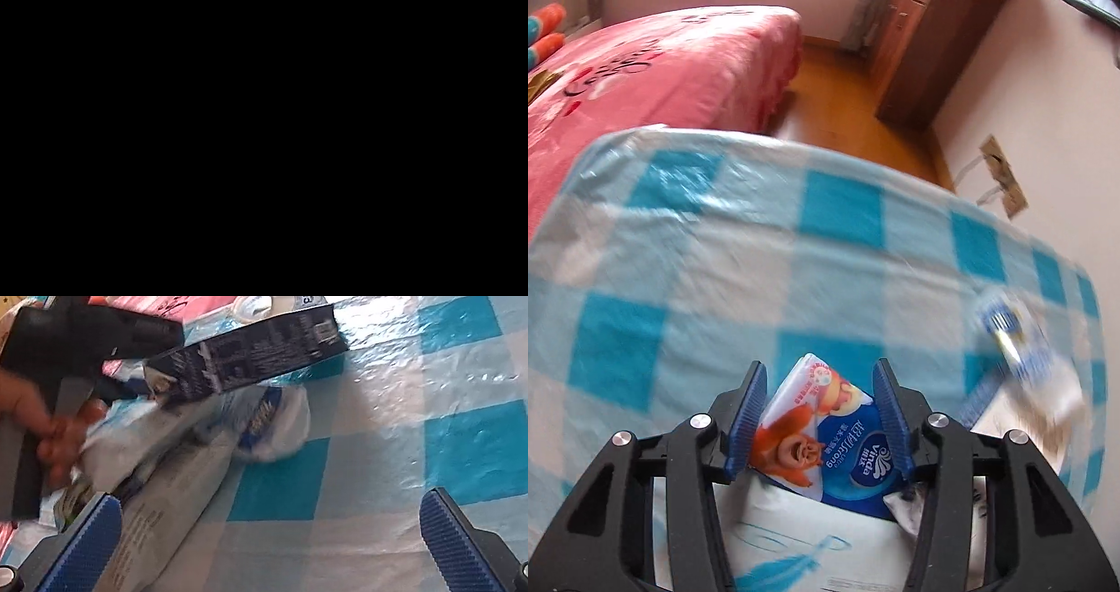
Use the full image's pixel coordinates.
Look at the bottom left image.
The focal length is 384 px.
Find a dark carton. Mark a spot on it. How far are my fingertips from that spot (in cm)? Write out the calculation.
Where the fingertips would meet: pixel (277, 495), depth ≈ 12.9 cm
Dark carton: pixel (253, 358), depth ≈ 25.0 cm
Forward = object depth - fingertip depth = 25.0 - 12.9 = 12.1 cm
Right of the fingertips ≈ -1.5 cm
Down from the fingertips ≈ -5.7 cm
Straight-line distance = √(forward² + right² + down²) = √(12.1² + (-1.5)² + (-5.7)²) = 13.5 cm
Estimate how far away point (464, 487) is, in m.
0.156
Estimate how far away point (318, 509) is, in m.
0.191
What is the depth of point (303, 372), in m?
0.288
